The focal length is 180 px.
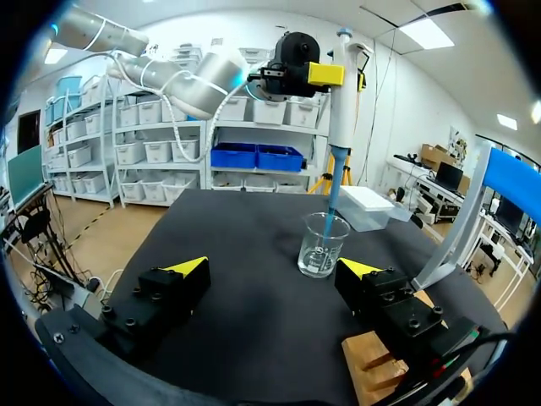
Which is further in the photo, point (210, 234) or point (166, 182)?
point (166, 182)

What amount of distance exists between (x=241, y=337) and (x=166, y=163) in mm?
1818

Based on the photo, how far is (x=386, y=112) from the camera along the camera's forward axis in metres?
2.01

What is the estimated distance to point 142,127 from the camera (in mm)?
1325

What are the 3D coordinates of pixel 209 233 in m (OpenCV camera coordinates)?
(-0.123, 0.068, 0.319)

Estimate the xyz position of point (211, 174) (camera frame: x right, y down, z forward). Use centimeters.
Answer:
(-61.0, -23.0, 166.6)

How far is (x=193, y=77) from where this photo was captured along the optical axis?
0.28m

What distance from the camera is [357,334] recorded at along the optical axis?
0.493ft

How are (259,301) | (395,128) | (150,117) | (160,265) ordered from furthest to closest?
(395,128) → (150,117) → (160,265) → (259,301)

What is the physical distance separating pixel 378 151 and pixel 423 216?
1.24m

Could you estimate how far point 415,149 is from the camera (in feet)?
7.46

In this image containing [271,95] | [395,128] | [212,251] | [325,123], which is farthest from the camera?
[395,128]

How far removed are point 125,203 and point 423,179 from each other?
3.49 meters

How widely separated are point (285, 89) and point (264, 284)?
28.1cm

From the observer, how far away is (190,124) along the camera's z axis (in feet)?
4.63

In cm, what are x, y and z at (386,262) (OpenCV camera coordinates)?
(21.2, 12.1, 27.1)

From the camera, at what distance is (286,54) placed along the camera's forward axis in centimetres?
20.2

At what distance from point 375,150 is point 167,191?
2.72 m

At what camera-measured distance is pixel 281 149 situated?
2.01 m

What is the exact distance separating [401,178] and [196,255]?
3.01m

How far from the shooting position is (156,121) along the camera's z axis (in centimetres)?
135.8

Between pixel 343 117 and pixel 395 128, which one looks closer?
pixel 343 117

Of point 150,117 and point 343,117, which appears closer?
point 343,117
